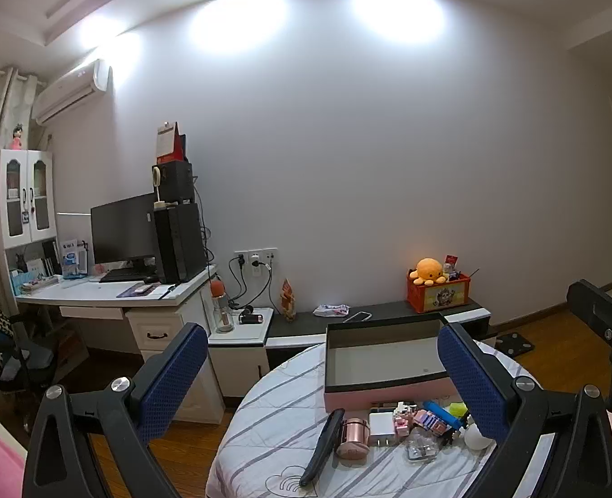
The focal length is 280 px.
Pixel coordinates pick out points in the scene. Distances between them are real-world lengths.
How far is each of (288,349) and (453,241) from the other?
3.715 feet

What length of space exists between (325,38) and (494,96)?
117.1 cm

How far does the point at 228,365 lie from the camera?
4.121 feet

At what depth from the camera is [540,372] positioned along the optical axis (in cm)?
107.0

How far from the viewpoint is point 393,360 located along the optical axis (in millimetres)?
539

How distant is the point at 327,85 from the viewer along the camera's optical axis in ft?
4.48

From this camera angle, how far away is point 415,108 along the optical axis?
1377 millimetres

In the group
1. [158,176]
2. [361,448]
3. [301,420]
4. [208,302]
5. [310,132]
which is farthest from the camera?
[310,132]

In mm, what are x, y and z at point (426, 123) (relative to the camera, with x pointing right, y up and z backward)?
(694, 727, -1393)

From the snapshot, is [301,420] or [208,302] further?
[208,302]

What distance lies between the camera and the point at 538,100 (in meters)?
1.30

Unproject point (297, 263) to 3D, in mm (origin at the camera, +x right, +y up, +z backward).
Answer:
(-48, -83, -1555)

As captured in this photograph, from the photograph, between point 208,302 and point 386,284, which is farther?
point 386,284

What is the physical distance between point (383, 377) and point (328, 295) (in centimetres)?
110.0

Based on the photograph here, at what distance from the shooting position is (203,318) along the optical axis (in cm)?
128.2

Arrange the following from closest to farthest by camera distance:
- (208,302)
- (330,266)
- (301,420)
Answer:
(301,420) → (208,302) → (330,266)

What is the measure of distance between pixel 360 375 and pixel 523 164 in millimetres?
1847

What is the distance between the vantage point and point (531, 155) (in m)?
1.39

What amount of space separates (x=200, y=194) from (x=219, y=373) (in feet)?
3.21

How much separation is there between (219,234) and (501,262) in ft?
5.95

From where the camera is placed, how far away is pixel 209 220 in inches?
59.73

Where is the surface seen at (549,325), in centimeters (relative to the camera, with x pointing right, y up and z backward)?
(187.3, -61.3, -147.2)
